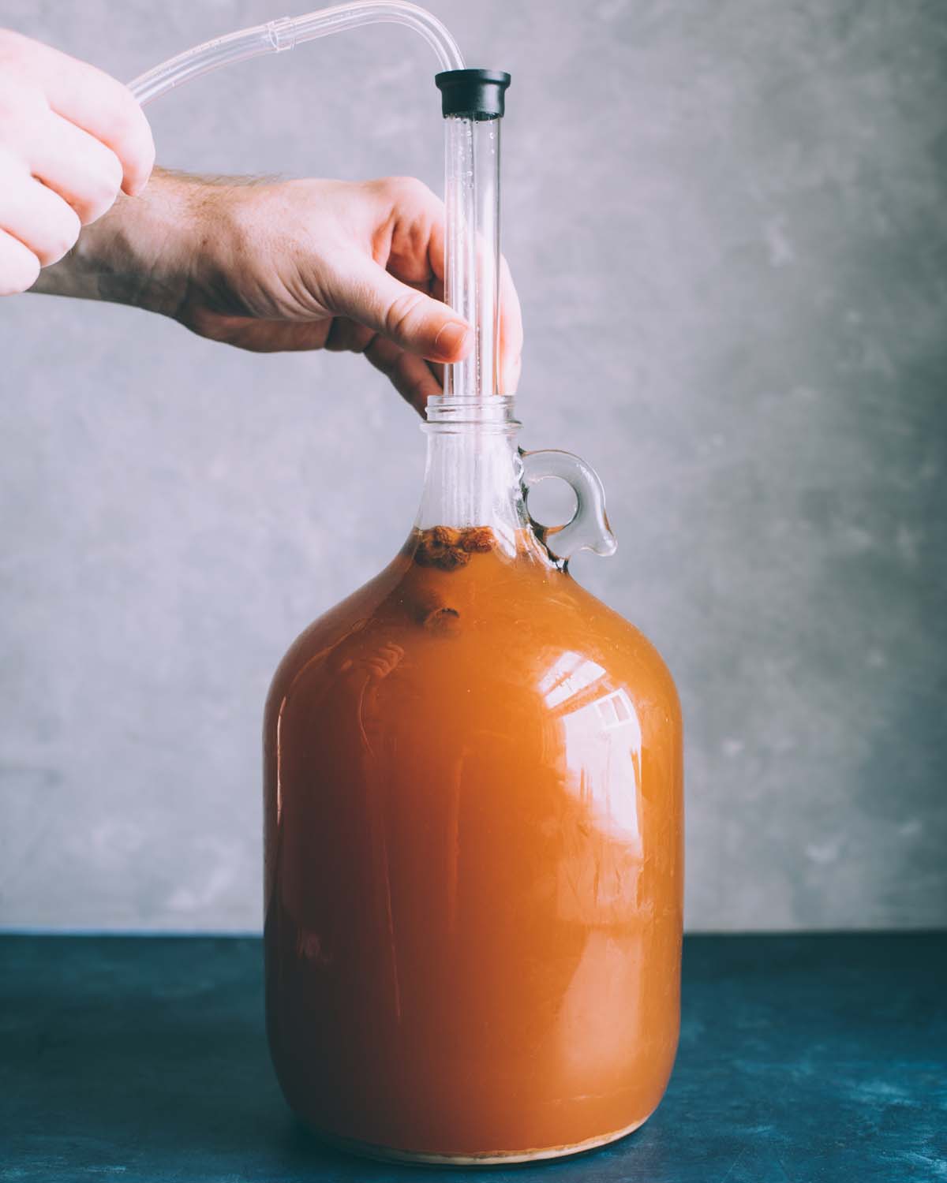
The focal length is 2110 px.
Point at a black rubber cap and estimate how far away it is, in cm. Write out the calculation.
Pixel: (473, 92)
Opposite edges: (437, 87), (504, 94)
Apparent span = √((504 − 437)² + (94 − 87)²) = 67 px
True span ≈ 2.7 cm
Distance = focal length × true span ÷ apparent span = 2110 × 2.7 ÷ 67 = 85.0 cm
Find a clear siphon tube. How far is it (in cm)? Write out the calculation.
Pixel: (473, 248)
Opposite edges: (468, 117), (477, 397)
Apparent span = √((477 − 468)² + (397 − 117)²) = 280 px
True span ≈ 11.4 cm
Distance = focal length × true span ÷ apparent span = 2110 × 11.4 ÷ 280 = 85.9 cm
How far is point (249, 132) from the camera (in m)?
1.188
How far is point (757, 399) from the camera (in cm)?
120.5
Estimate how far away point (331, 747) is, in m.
0.804
